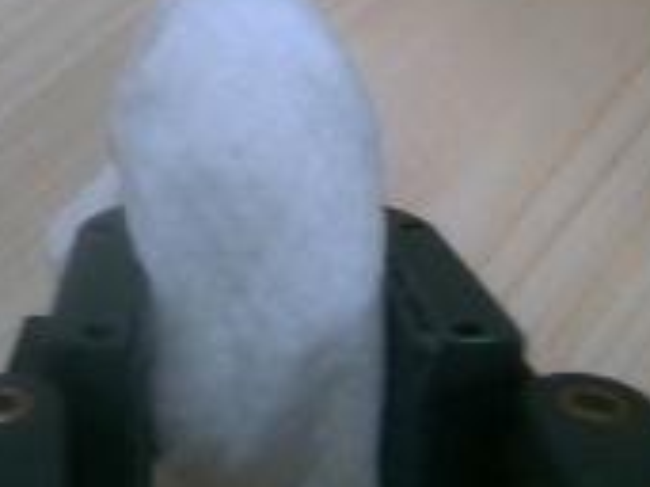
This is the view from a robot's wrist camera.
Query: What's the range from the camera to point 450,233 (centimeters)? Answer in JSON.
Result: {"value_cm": 13.3}
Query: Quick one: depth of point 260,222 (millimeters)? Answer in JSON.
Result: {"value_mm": 86}
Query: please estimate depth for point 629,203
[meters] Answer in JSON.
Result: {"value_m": 0.138}
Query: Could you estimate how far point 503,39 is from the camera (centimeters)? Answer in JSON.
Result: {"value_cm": 14.6}
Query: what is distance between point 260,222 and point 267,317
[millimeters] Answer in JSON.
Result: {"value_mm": 10}
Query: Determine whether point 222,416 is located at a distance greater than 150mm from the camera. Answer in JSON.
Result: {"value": false}
